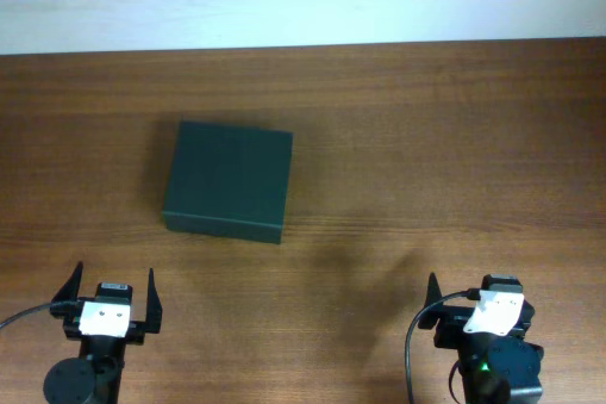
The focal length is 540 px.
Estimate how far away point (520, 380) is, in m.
0.578
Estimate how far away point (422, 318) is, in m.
0.744
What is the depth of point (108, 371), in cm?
67.6
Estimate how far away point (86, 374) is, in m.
0.598
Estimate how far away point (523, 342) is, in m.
0.609
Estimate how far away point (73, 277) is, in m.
0.733
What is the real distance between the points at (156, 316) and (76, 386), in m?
0.159
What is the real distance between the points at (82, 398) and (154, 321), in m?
0.163
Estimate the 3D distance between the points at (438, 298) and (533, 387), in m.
0.180
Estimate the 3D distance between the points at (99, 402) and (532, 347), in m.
0.492
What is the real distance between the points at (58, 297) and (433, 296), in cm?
49.7
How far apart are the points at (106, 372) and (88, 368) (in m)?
0.076
